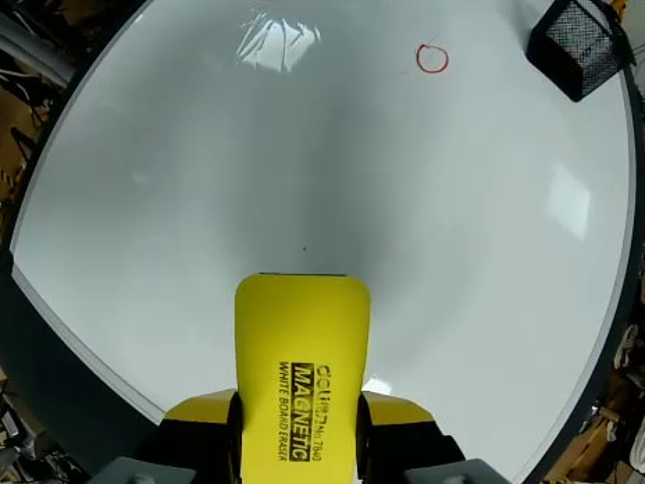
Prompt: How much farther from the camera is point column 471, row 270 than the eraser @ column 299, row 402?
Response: 88 millimeters.

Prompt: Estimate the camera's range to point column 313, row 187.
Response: 184 millimeters.

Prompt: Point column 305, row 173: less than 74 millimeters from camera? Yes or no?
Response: No.

